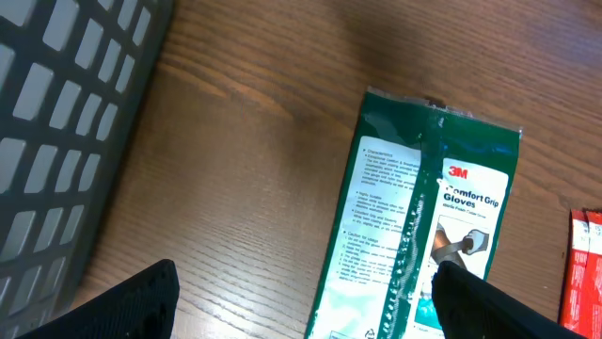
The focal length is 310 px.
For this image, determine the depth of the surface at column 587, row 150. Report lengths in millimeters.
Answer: 266 mm
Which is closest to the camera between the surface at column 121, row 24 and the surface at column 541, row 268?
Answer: The surface at column 121, row 24
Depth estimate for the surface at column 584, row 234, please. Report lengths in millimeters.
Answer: 252 mm
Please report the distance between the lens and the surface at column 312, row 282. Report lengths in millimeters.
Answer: 251 mm
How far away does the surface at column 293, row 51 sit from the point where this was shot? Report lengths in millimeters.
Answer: 269 mm
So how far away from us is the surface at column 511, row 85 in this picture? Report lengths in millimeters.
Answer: 270 mm
